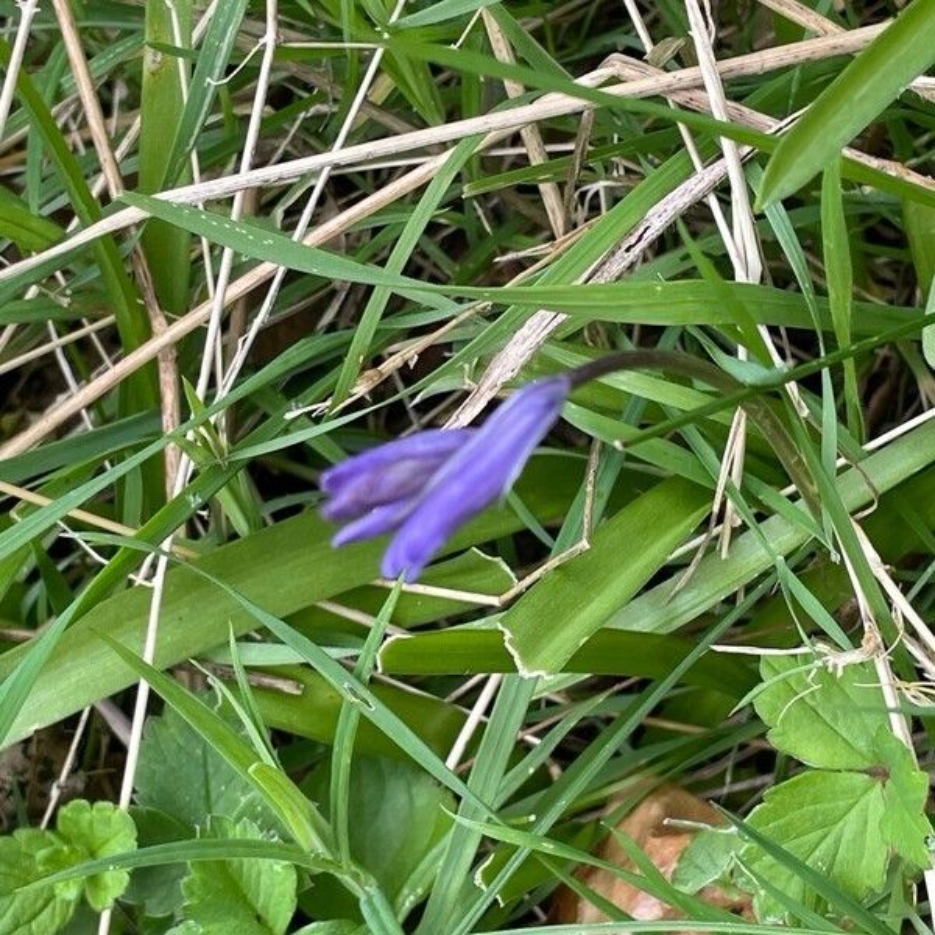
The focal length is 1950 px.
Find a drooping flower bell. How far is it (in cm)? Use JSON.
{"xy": [437, 477], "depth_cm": 12.2}
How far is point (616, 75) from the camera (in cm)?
18.7
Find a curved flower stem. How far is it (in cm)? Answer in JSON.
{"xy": [719, 384], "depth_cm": 14.6}
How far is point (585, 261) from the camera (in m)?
0.18
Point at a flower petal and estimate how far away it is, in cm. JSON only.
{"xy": [476, 474], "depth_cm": 11.9}
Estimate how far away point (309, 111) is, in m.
0.22
